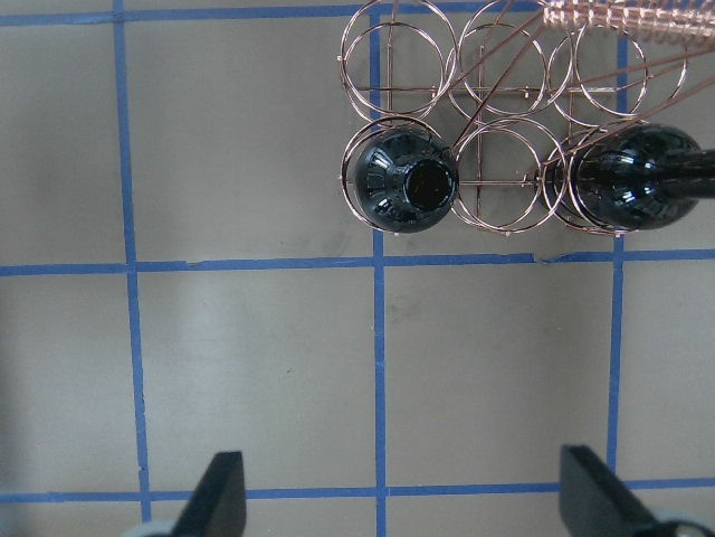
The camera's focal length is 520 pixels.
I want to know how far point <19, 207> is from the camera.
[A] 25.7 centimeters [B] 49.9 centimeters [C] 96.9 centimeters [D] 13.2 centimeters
[B]
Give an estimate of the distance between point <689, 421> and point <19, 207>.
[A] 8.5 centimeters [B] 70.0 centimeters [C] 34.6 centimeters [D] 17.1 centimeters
[B]
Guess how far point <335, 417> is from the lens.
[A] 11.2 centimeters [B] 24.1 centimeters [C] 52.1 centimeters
[C]
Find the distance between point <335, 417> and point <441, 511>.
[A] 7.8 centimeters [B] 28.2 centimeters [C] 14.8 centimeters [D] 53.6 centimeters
[C]
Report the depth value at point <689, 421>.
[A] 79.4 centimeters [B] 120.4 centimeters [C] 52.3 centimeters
[C]
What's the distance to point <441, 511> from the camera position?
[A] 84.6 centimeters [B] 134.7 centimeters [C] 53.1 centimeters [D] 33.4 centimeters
[C]
